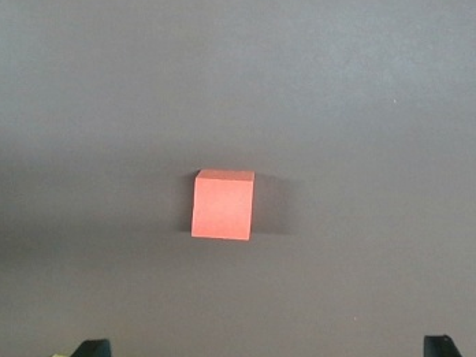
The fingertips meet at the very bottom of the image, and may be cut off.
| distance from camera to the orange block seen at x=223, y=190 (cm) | 53.8 |
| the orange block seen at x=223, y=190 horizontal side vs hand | left |
